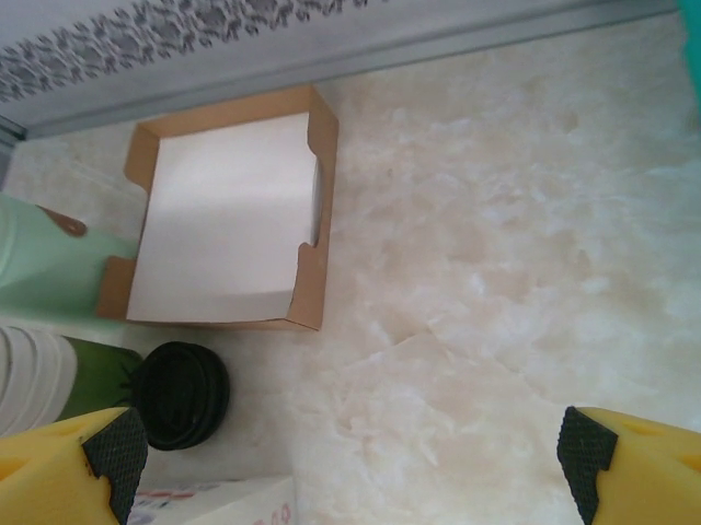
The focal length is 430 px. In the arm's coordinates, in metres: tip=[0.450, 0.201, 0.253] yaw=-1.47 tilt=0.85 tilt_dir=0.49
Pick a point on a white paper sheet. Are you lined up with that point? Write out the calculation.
White paper sheet: pixel (230, 219)
Where the gripper would land if lowered straight down: (485, 414)
Offset right in the picture ≈ -0.211 m
Offset up in the picture ≈ 0.173 m
Picture right, in the arm's axes = (cos(yaw), sin(yaw)) = (cos(-1.47), sin(-1.47)) = (0.101, -0.995)
Picture up, in the arm's axes = (-sin(yaw), cos(yaw)) = (0.995, 0.101)
Move = offset right * picture right + offset up * picture up = -0.211 * (0.101, -0.995) + 0.173 * (0.995, 0.101) = (0.151, 0.227) m
Goal = tip + move = (0.450, 0.201) + (0.151, 0.227) = (0.601, 0.428) m
Length of the move = sqrt(0.151^2 + 0.227^2) = 0.273 m
Lined up (within 0.02 m)? 0.273 >= 0.02, so no
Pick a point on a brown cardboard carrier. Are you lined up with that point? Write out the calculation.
Brown cardboard carrier: pixel (305, 314)
Where the gripper would land if lowered straight down: (485, 414)
Offset right in the picture ≈ -0.126 m
Offset up in the picture ≈ 0.075 m
Picture right, in the arm's axes = (cos(yaw), sin(yaw)) = (cos(-1.47), sin(-1.47)) = (0.101, -0.995)
Picture up, in the arm's axes = (-sin(yaw), cos(yaw)) = (0.995, 0.101)
Move = offset right * picture right + offset up * picture up = -0.126 * (0.101, -0.995) + 0.075 * (0.995, 0.101) = (0.062, 0.133) m
Goal = tip + move = (0.450, 0.201) + (0.062, 0.133) = (0.512, 0.334) m
Length of the move = sqrt(0.062^2 + 0.133^2) = 0.147 m
Lined up (within 0.02 m)? 0.147 >= 0.02, so no
